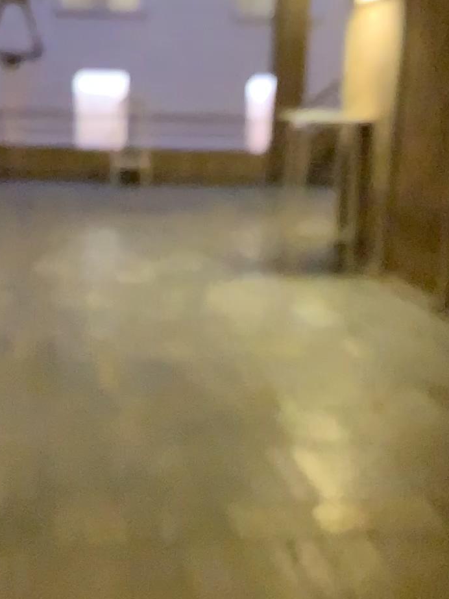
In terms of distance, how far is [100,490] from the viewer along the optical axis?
11.9ft

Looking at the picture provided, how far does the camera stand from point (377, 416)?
181 inches

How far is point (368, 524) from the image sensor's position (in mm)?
3413

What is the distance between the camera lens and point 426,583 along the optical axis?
3.01 m

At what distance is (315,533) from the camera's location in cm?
332

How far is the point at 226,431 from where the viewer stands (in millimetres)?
4320
